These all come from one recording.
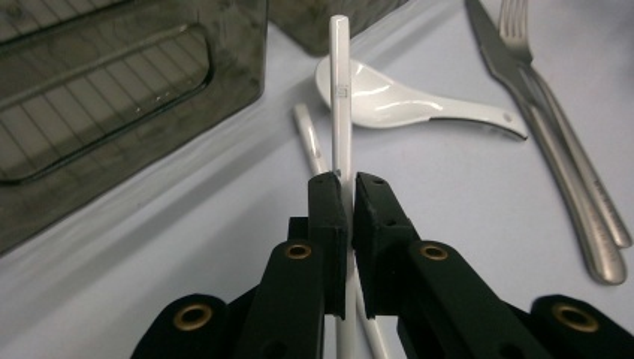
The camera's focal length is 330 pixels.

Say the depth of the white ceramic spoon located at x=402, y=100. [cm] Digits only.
18.6
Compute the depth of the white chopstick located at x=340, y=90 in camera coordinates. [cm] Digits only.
10.8
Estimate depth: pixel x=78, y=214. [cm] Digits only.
14.2
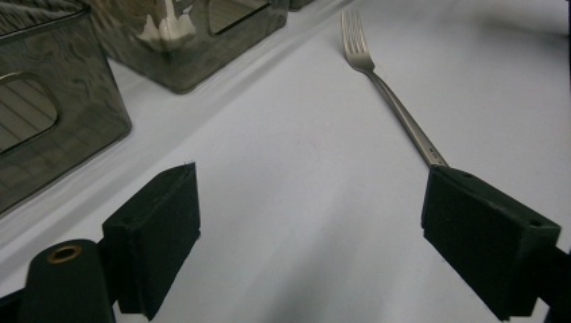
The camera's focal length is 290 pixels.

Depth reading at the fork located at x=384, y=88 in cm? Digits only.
24.2
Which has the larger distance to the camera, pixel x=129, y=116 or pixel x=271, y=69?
pixel x=271, y=69
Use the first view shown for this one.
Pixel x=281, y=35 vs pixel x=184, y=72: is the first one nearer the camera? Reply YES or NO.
NO
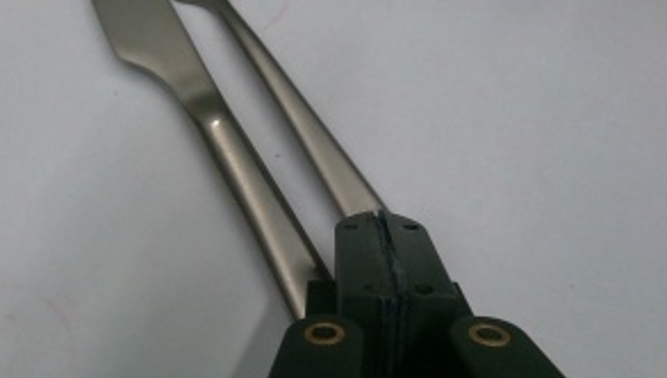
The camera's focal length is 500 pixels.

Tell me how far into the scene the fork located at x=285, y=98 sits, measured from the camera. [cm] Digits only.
13.5
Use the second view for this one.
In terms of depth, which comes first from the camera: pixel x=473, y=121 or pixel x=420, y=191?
pixel x=420, y=191
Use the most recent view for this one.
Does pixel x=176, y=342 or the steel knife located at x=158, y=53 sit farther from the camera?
steel knife located at x=158, y=53
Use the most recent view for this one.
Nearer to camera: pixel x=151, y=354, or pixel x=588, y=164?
pixel x=151, y=354
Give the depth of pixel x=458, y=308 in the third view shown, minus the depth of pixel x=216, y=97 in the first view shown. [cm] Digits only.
-7.7
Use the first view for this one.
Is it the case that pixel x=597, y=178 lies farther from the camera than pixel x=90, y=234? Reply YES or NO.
YES
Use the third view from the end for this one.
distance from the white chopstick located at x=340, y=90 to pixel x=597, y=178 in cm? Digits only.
18.0
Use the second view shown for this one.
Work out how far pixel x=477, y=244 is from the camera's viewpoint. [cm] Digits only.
7.0
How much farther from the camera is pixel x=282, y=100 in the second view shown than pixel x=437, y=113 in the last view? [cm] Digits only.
8.3
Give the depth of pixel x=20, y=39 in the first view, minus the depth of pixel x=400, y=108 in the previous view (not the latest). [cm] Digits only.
-14.6
